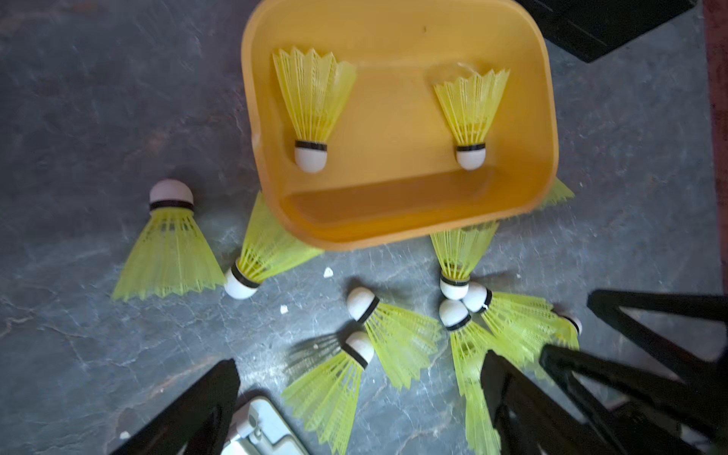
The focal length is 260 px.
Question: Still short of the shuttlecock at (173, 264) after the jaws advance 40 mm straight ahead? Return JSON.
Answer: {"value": true}

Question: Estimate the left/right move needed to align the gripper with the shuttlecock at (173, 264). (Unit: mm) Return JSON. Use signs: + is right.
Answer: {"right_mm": -123}

